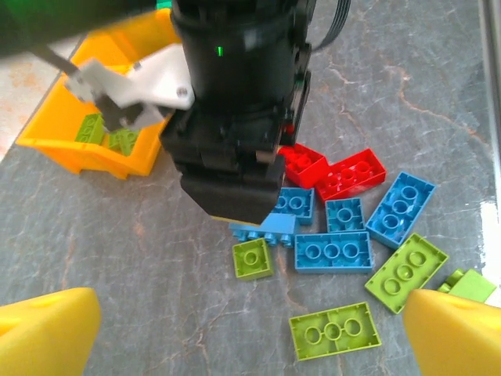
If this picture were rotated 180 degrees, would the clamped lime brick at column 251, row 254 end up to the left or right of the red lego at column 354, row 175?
Right
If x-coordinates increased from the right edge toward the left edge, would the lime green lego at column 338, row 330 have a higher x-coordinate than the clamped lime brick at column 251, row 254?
No
